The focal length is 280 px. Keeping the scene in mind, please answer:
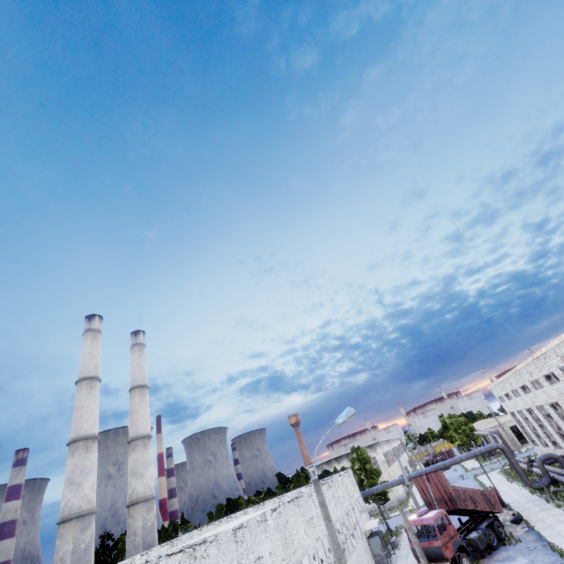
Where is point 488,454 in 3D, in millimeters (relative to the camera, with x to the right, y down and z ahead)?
(42915, 35778, 58562)

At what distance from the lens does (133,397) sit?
36000 millimetres

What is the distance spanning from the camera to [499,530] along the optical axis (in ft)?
74.8

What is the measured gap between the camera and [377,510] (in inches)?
1934

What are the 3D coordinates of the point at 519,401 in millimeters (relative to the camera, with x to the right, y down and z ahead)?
(33451, 16818, 39719)

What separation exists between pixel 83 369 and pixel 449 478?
2636 inches

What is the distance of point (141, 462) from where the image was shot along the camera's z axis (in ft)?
104

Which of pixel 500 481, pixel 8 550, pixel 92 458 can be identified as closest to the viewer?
pixel 92 458

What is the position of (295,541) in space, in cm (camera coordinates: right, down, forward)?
(83, 1570, 1706)

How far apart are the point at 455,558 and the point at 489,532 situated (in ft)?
17.4

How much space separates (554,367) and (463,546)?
18072 mm

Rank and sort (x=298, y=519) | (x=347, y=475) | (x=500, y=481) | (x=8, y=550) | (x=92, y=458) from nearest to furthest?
(x=298, y=519), (x=92, y=458), (x=347, y=475), (x=500, y=481), (x=8, y=550)

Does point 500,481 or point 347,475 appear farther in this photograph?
point 500,481

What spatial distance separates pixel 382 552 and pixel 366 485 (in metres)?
8.80

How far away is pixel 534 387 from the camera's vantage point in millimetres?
33156

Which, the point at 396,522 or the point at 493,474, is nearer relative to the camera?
the point at 396,522

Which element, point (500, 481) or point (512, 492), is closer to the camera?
point (512, 492)

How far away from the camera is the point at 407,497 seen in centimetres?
5231

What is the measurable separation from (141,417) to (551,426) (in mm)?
50131

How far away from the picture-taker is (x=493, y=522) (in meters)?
23.1

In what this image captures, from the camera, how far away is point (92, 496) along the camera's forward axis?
84.1ft

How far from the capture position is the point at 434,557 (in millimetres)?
19703

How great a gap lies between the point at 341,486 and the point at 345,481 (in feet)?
6.21
